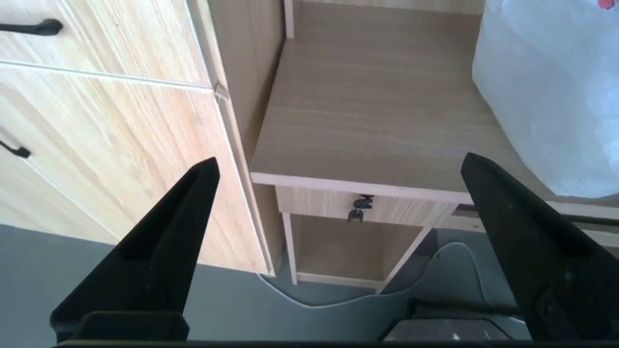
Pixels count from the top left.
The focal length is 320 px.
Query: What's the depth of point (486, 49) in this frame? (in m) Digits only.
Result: 0.476
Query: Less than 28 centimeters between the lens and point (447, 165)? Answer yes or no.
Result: No.
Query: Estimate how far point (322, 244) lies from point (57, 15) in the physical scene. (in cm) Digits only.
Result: 84.5
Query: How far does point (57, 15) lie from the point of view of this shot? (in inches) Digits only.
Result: 13.1
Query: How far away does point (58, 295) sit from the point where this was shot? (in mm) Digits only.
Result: 1053
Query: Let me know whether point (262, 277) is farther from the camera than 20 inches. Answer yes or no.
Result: Yes.
